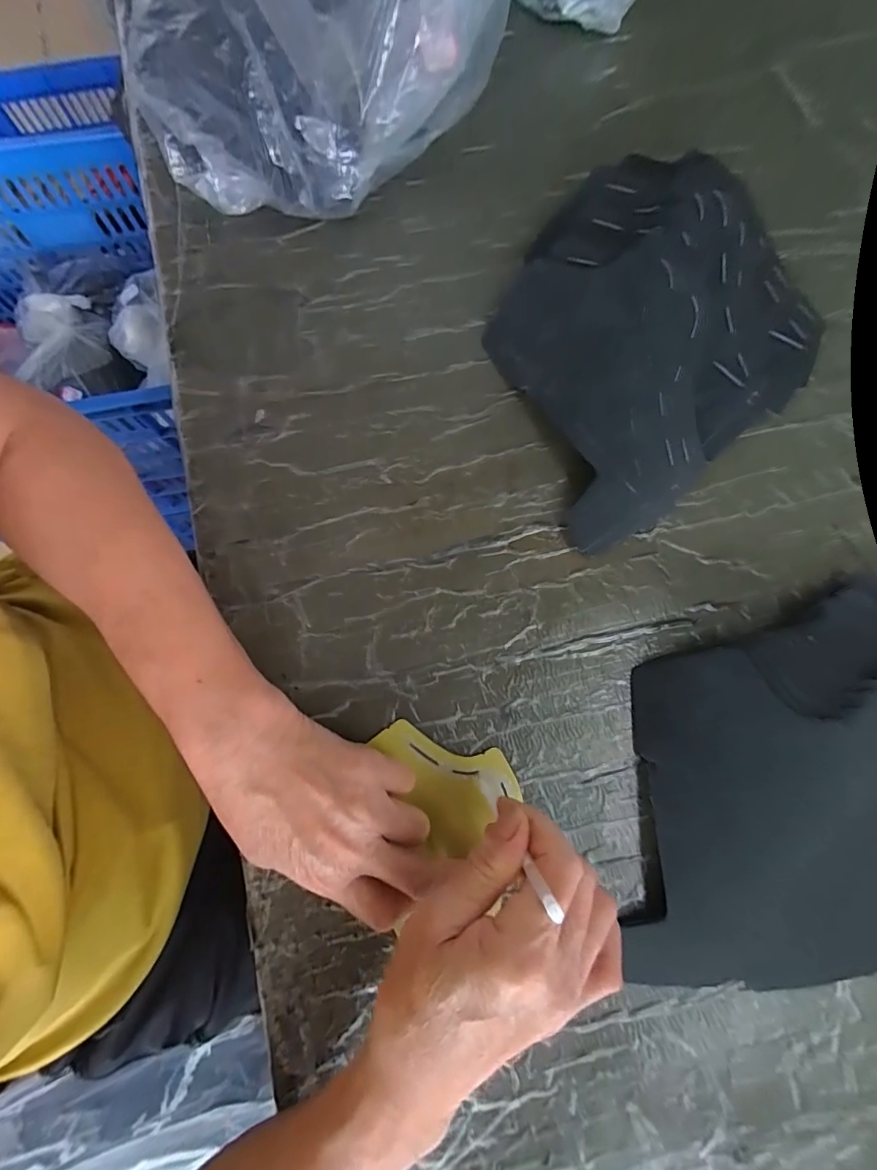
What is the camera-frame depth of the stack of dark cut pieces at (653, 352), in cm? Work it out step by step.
Opposite edges: (567, 201), (716, 458)
Real size parallel to the image plane ≈ 20.1 cm
Apparent size = √((716 - 567)² + (458 - 201)²) = 297 px
Focal length ≈ 480 px
Distance = focal length · real size / apparent size = 480 · 20.1 / 297 = 32.5 cm
